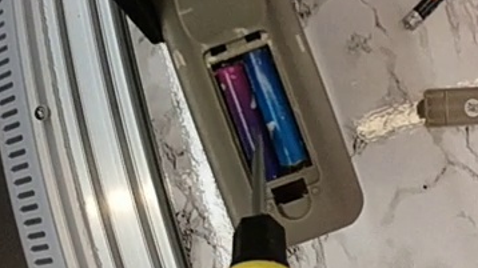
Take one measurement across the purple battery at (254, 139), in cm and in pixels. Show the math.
True size ≈ 4.2 cm
Opposite edges: (227, 66), (269, 180)
Size in pixels = sqrt((269 - 227)^2 + (180 - 66)^2) = 121 px
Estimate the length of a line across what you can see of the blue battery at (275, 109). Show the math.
True size ≈ 4.2 cm
Opposite edges: (253, 50), (296, 165)
Size in pixels = sqrt((296 - 253)^2 + (165 - 50)^2) = 123 px
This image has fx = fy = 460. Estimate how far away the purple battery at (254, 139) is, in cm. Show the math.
Depth = focal length * true size / size in pixels = 460 * 4.2 / 121 = 16.0 cm
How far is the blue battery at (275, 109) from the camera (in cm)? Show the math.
Depth = focal length * true size / size in pixels = 460 * 4.2 / 123 = 15.7 cm
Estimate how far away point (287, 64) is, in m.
0.158
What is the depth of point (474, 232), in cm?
25.2
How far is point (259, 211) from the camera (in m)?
0.122
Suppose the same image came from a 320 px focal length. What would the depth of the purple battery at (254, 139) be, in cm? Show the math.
Depth = focal length * true size / size in pixels = 320 * 4.2 / 121 = 11.1 cm
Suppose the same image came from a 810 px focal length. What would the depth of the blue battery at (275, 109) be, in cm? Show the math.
Depth = focal length * true size / size in pixels = 810 * 4.2 / 123 = 27.7 cm
